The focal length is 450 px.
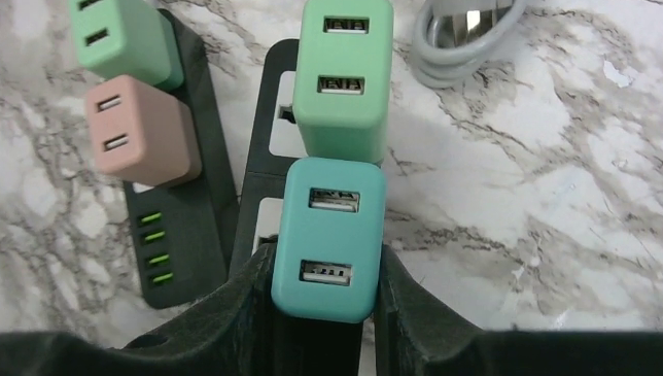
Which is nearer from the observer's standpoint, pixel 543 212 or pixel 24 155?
pixel 543 212

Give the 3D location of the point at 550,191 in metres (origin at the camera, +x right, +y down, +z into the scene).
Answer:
(0.106, 0.001, 0.213)

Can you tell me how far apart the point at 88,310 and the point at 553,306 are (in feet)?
0.85

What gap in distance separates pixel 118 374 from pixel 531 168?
21.2cm

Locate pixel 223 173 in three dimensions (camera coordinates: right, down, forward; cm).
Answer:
(-5.8, -0.8, 24.2)

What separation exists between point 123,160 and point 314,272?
0.11 m

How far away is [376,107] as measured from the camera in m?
0.12

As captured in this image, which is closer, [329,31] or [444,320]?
[444,320]

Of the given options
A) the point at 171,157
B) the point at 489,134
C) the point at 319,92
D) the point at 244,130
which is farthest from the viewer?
the point at 244,130

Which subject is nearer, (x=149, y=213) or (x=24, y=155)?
(x=149, y=213)

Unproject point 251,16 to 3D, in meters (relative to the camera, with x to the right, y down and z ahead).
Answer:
(-0.047, -0.102, 0.268)

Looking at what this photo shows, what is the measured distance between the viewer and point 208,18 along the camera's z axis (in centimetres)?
27.6

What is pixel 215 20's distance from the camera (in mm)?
274

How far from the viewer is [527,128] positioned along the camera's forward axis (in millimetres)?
220

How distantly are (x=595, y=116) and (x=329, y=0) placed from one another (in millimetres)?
159

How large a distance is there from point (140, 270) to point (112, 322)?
5.9 cm

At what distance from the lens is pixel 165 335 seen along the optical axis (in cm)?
7.6

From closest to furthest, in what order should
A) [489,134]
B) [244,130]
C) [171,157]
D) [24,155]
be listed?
[171,157], [489,134], [244,130], [24,155]

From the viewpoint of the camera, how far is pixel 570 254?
207 mm

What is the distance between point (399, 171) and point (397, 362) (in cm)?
15.3

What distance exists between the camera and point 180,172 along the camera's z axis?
209 millimetres

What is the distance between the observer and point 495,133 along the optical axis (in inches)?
8.81

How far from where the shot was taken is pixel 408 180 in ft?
0.76
